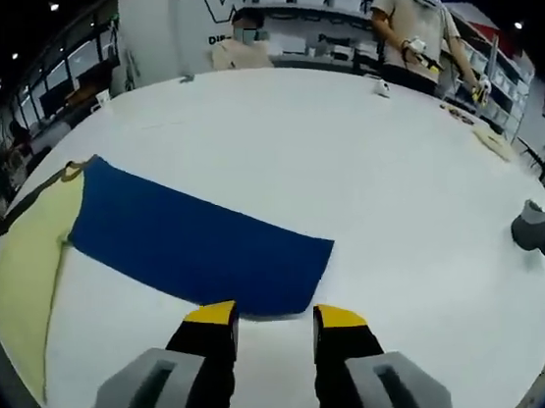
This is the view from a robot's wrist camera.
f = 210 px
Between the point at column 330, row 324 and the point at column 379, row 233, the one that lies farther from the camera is the point at column 379, row 233.
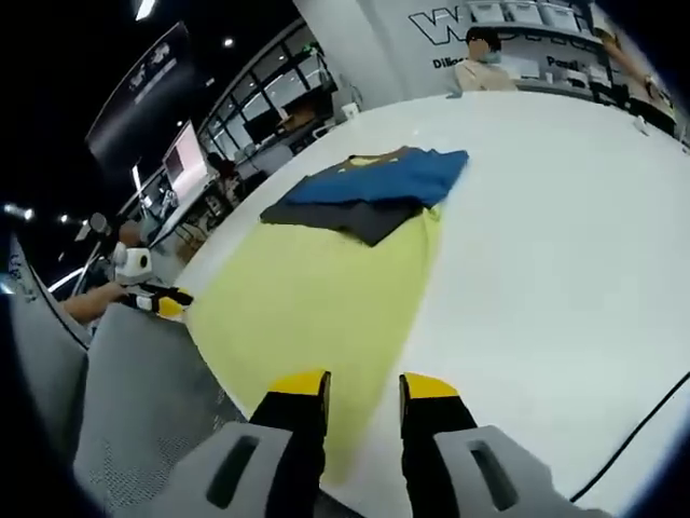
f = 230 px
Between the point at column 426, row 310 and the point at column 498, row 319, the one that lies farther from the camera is the point at column 426, row 310.
